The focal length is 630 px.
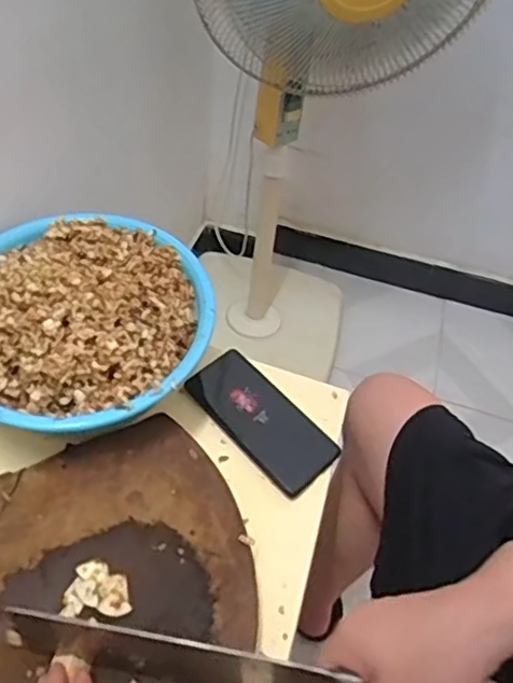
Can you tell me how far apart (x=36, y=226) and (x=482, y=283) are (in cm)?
100.5

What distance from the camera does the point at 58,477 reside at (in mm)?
569

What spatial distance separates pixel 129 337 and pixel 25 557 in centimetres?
19.4

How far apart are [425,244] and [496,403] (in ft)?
1.138

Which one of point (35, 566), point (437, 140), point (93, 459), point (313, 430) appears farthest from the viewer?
point (437, 140)

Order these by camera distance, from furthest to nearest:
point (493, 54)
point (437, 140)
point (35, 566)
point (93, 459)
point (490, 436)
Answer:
point (490, 436) → point (437, 140) → point (493, 54) → point (93, 459) → point (35, 566)

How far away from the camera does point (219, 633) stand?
515 millimetres

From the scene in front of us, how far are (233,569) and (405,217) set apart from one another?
0.887m

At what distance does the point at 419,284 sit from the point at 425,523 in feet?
2.753

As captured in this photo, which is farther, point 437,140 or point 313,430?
point 437,140

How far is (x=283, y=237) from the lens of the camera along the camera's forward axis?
54.96 inches

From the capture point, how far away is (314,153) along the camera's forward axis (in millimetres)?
1158

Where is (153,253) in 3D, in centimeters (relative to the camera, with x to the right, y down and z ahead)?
(-10.7, -9.2, 63.8)

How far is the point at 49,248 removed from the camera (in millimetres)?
631

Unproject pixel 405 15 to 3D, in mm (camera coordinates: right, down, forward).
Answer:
(185, -402, 731)

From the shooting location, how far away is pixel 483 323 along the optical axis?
1.391m

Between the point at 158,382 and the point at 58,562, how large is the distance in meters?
0.160

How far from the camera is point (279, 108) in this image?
910 millimetres

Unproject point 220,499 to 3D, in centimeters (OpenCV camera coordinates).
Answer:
(-3.3, 13.4, 57.9)

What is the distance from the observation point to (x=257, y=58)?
78.2cm

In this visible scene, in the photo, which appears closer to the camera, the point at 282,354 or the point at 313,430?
the point at 313,430

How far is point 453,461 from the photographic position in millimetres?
645

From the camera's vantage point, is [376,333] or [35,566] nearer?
[35,566]
